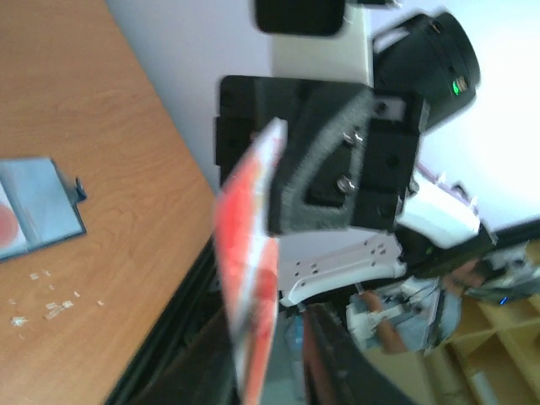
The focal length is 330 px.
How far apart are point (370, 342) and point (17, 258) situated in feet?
4.813

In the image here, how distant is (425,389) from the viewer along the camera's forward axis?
3267 millimetres

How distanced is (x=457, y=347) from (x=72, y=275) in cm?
427.9

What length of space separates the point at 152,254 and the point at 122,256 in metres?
0.061

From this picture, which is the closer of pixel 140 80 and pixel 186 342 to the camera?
pixel 186 342

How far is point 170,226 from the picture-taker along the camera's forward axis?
1.923ft

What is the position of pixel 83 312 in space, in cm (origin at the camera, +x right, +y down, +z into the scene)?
(-20.9, 12.4, 37.1)

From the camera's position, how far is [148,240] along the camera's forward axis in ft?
1.701

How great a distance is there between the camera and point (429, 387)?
3398 mm

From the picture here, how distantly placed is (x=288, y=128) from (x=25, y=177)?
36.6 centimetres

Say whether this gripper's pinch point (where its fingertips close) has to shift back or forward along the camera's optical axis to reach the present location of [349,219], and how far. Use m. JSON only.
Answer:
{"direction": "forward", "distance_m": 0.048}

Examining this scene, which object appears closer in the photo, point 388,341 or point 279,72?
point 279,72

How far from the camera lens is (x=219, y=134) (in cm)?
16.9

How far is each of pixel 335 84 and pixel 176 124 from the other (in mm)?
721

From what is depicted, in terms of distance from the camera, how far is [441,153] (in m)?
0.720

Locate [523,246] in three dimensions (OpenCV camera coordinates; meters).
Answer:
(0.596, 0.101, 0.760)

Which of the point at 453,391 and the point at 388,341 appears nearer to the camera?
the point at 388,341

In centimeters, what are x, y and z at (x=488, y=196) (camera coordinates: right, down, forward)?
(50.5, -1.7, 74.5)

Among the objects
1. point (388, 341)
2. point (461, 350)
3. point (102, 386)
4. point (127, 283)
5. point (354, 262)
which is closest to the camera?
point (102, 386)

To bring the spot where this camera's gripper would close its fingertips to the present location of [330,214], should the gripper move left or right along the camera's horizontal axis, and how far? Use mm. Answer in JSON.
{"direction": "right", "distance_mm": 22}

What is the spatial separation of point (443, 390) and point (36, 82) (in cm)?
414.3

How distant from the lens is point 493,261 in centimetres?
77.9

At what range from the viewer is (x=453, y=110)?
0.219 m

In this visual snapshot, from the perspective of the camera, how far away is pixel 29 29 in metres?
0.454

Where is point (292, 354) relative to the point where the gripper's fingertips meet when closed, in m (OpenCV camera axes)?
(0.063, 0.354, 0.750)

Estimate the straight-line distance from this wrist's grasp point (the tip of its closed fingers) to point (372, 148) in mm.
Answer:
100

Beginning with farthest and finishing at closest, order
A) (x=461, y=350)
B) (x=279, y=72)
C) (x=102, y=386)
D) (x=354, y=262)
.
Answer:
(x=461, y=350), (x=354, y=262), (x=102, y=386), (x=279, y=72)
